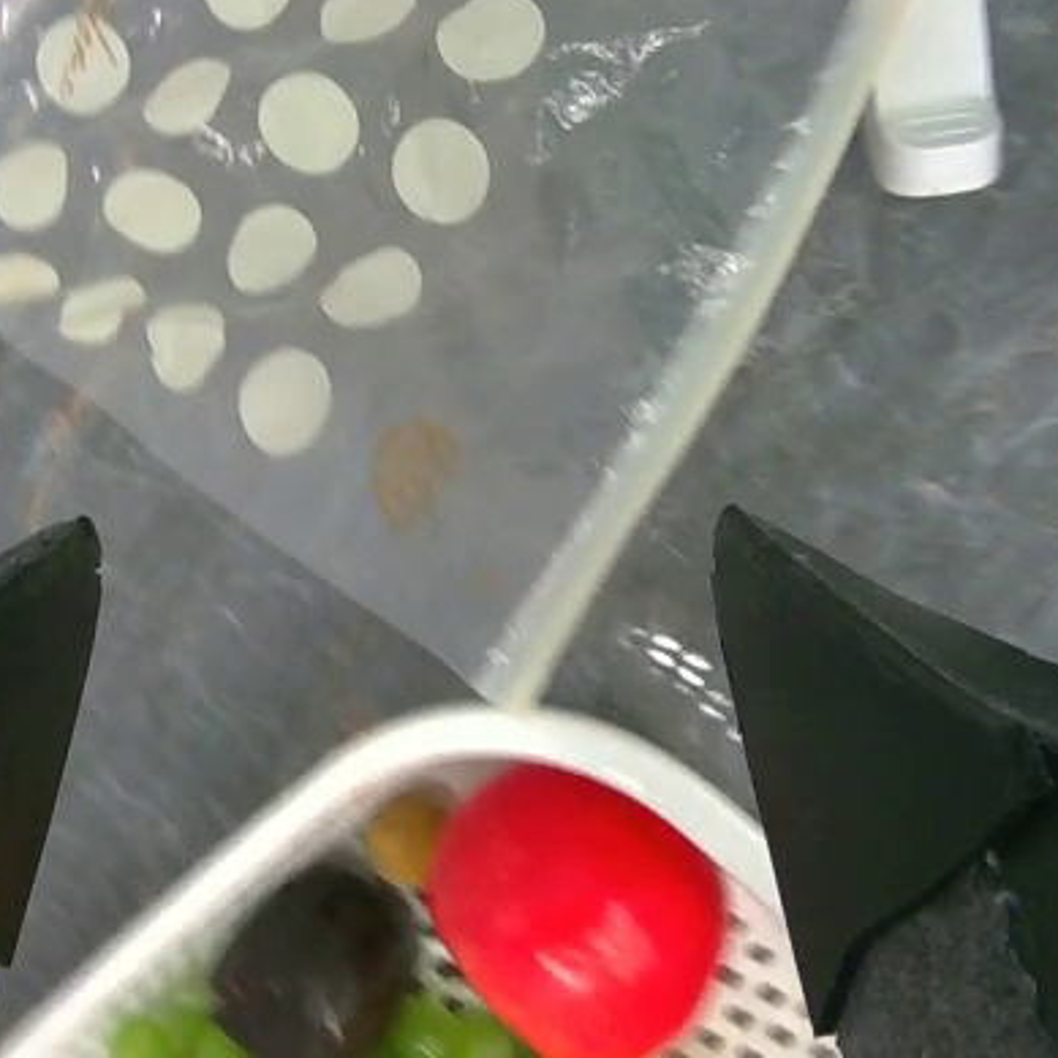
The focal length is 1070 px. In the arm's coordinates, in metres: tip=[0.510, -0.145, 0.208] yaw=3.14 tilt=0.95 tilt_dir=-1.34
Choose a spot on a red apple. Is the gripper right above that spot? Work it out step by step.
Red apple: pixel (577, 909)
Where the gripper would land: (599, 487)
Gap right in the picture ~ 0.004 m
Gap up in the picture ~ -0.098 m
Picture right, in the arm's axes = (cos(yaw), sin(yaw)) = (cos(3.14), sin(3.14)) = (-1.000, 0.002)
Picture up, in the arm's axes = (-sin(yaw), cos(yaw)) = (-0.002, -1.000)
Move = gap right * picture right + gap up * picture up = 0.004 * (-1.000, 0.002) + (-0.098) * (-0.002, -1.000) = (-0.004, 0.098) m
Target = tip + move = (0.510, -0.145) + (-0.004, 0.098) = (0.506, -0.047) m
Length of the move = sqrt((-0.004)**2 + 0.098**2) = 0.098 m
Lined up (within 0.02 m)? 0.098 >= 0.02, so no
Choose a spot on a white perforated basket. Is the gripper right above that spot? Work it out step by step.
White perforated basket: pixel (450, 746)
Where the gripper would land: (599, 487)
Gap right in the picture ~ -0.023 m
Gap up in the picture ~ -0.057 m
Picture right, in the arm's axes = (cos(yaw), sin(yaw)) = (cos(3.14), sin(3.14)) = (-1.000, 0.002)
Picture up, in the arm's axes = (-sin(yaw), cos(yaw)) = (-0.002, -1.000)
Move = gap right * picture right + gap up * picture up = -0.023 * (-1.000, 0.002) + (-0.057) * (-0.002, -1.000) = (0.023, 0.057) m
Target = tip + move = (0.510, -0.145) + (0.023, 0.057) = (0.533, -0.088) m
Length of the move = sqrt(0.023**2 + 0.057**2) = 0.061 m
Lined up (within 0.02 m)? 0.061 >= 0.02, so no
